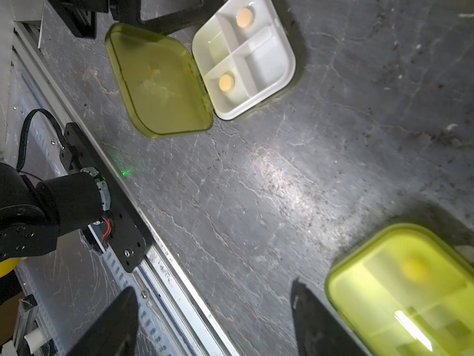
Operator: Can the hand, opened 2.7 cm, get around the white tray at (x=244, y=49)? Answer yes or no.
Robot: No
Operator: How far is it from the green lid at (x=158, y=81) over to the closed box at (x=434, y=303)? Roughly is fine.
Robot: About 20 cm
